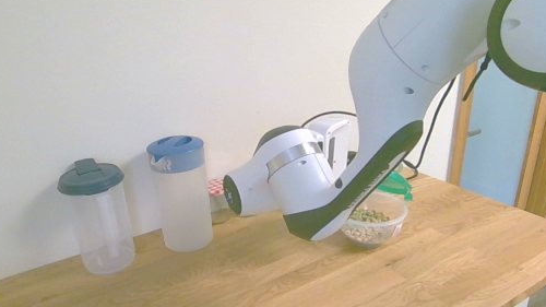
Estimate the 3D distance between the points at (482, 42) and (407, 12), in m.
0.076
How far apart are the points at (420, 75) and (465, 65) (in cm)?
4.3
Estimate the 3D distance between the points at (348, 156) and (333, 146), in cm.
6.2
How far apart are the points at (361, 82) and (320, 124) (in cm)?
28.2
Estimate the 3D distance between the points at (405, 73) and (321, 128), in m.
0.312
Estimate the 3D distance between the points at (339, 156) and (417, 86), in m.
0.349
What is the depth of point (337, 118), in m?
0.786
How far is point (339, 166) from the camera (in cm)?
81.5
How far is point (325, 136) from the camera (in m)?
0.754
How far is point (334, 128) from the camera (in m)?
0.764
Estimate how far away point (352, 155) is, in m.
0.838
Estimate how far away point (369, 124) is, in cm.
50.4
